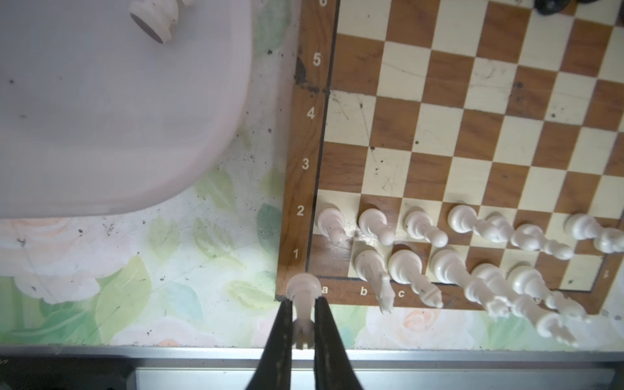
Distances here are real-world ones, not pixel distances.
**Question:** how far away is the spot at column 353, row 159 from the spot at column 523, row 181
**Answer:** roughly 0.108 m

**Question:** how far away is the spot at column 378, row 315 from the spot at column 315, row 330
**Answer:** roughly 0.109 m

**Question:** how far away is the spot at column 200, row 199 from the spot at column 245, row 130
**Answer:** roughly 0.049 m

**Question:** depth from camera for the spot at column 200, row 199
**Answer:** It's roughly 0.137 m from the lens.

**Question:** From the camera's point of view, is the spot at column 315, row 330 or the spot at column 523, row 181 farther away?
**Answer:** Looks like the spot at column 523, row 181.

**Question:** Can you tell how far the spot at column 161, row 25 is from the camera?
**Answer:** 0.107 m, roughly.

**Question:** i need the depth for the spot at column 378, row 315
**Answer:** Looks like 0.165 m.

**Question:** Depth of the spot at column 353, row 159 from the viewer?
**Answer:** Its depth is about 0.123 m.

